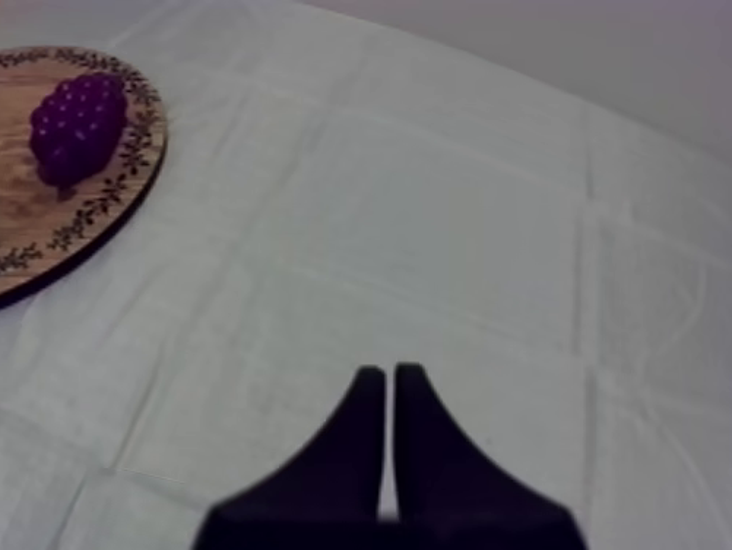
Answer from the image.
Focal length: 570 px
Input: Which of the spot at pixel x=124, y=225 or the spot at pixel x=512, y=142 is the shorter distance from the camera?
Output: The spot at pixel x=124, y=225
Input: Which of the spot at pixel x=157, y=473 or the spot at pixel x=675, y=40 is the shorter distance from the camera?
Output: The spot at pixel x=157, y=473
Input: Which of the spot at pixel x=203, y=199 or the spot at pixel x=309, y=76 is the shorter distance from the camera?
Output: The spot at pixel x=203, y=199
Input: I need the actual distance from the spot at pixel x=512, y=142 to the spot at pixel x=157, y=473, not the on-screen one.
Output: 15.4 in
